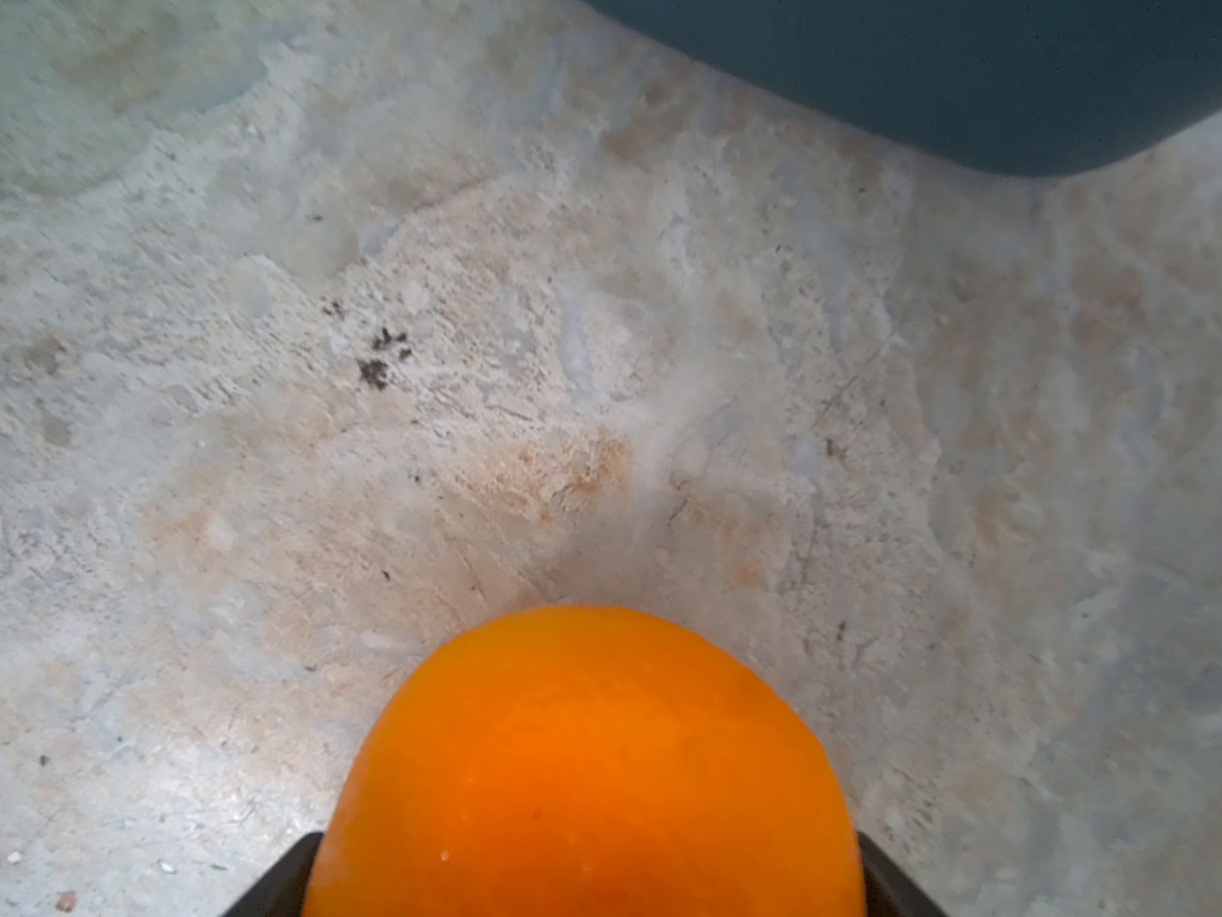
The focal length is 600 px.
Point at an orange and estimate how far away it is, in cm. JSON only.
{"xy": [592, 845], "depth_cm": 6.5}
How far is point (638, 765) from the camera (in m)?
0.068
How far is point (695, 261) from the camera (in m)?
0.119
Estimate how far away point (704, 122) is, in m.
0.118
